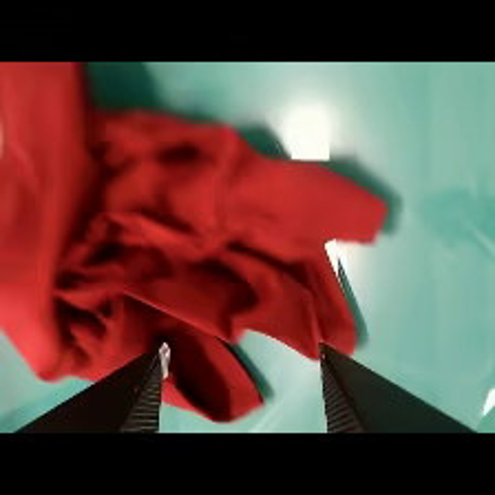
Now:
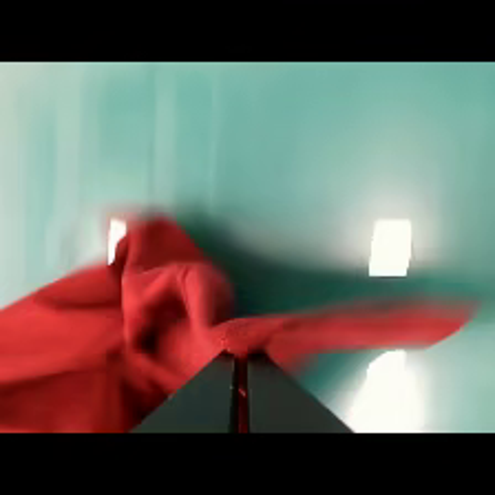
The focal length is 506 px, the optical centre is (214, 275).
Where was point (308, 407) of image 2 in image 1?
on the gripper
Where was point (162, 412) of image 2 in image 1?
on the gripper
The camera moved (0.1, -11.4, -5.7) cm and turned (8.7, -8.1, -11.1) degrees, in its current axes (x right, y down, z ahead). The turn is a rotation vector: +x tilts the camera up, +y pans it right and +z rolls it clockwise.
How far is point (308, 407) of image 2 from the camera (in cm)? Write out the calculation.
Match in image 1: it moves with the camera, so can't triangulate
Estimated depth ≈ 13.8 cm
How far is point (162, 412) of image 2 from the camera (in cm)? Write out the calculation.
Match in image 1: it moves with the camera, so can't triangulate
Estimated depth ≈ 13.7 cm
